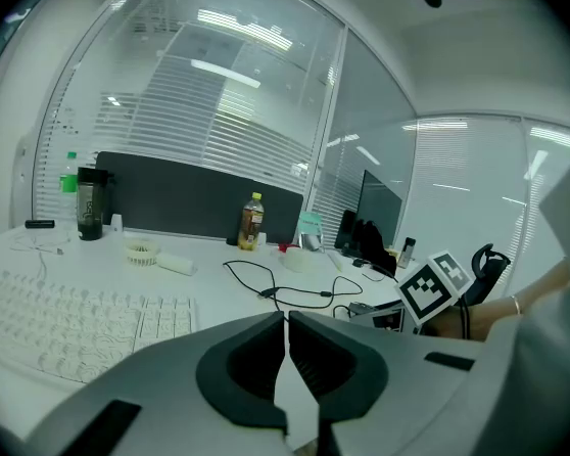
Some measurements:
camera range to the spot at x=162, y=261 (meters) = 0.274
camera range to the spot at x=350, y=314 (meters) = 0.272
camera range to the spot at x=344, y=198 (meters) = 0.885
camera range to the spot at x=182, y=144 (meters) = 0.470
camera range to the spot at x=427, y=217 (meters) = 1.210
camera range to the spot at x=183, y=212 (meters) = 0.469
